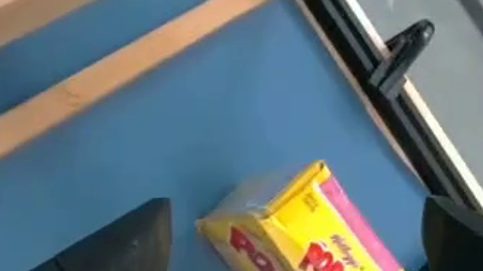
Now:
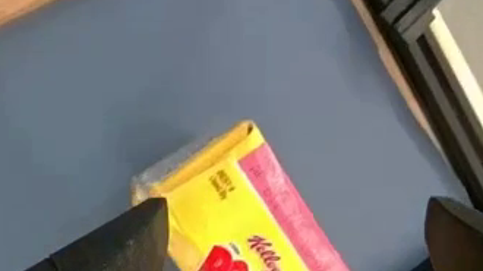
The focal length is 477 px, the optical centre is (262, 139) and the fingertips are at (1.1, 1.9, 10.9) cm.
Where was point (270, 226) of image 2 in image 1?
[343, 227]
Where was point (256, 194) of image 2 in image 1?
[332, 207]
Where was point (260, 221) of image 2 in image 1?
[337, 225]
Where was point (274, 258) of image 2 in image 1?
[347, 248]
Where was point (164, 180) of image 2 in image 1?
[272, 203]
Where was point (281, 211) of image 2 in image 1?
[348, 218]
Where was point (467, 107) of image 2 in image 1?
[437, 144]
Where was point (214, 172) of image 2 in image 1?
[304, 194]
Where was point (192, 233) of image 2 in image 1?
[294, 235]
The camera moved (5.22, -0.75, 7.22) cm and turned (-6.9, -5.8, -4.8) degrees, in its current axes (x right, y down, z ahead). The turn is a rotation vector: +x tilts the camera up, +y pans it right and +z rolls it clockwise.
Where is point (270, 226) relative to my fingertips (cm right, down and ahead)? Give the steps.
In image 1: (343, 227)
Lens distortion: small
With the camera's turn undone = (343, 227) rotated by (6.9, 5.8, 4.8) degrees = (387, 178)
Disparity in x = 387 - 270 = 117 px
Pixels from centre = 387 - 262 = 125 px
Depth = (focal length × move right - pixels from centre × move ahead) / disparity = (477 × 5.22 - 125 × 7.22) / 117 = (2489.94 - 902.5) / 117 = 1587.44 / 117 = 13.6 cm
Right of the camera = (x - centre x) × depth / focal length = (270 - 262) × 13.6 / 477 = 0.2 cm
Down from the camera = (y - centre y) × depth / focal length = (226 - 139) × 13.6 / 477 = 2.5 cm
Offset = (right, down, depth) - fingertips = (0.2, 2.5, 13.6) - (1.1, 1.9, 10.9) = (-0.9, 0.6, 2.7) cm
If I closed now, would that point be between the fingertips? no
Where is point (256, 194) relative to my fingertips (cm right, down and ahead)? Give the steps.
In image 1: (332, 207)
Lens distortion: small
With the camera's turn undone = (332, 207) rotated by (6.9, 5.8, 4.8) degrees = (378, 158)
Disparity in x = 378 - 256 = 122 px
Pixels from centre = 378 - 262 = 116 px
Depth = (focal length × move right - pixels from centre × move ahead) / disparity = (477 × 5.22 - 116 × 7.22) / 122 = (2489.94 - 837.52) / 122 = 1652.42 / 122 = 13.5 cm
Right of the camera = (x - centre x) × depth / focal length = (256 - 262) × 13.5 / 477 = -0.2 cm
Down from the camera = (y - centre y) × depth / focal length = (194 - 139) × 13.5 / 477 = 1.6 cm
Offset = (right, down, depth) - fingertips = (-0.2, 1.6, 13.5) - (1.1, 1.9, 10.9) = (-1.3, -0.3, 2.6) cm
If I closed now, would that point be between the fingertips? no
